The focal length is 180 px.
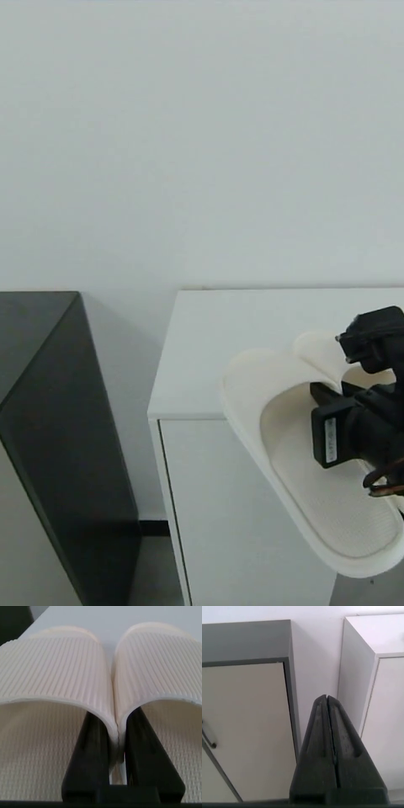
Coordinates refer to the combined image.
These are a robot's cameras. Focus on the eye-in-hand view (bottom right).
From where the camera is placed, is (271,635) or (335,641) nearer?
(271,635)

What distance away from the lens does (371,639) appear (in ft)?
1.426

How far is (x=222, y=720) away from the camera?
48.2cm

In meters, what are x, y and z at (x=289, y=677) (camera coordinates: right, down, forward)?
(-0.029, -0.066, 0.411)

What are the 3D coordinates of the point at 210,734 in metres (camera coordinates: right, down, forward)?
(-0.255, 0.076, 0.514)

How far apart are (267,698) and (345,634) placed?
35.1 cm

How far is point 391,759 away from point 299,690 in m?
0.453

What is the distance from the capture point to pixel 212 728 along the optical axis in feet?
1.641

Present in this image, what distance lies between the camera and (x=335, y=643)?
0.658 meters

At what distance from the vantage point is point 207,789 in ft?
2.313

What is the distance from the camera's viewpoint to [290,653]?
48.5cm

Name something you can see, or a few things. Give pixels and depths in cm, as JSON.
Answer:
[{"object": "white cabinet", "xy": [397, 639], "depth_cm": 42.7}]

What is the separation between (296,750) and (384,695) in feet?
1.025

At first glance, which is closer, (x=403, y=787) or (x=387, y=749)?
(x=387, y=749)

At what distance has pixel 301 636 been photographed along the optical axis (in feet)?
2.098

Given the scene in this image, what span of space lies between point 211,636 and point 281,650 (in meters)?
0.228

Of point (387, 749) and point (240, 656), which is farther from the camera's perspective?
point (387, 749)

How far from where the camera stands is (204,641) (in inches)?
18.71
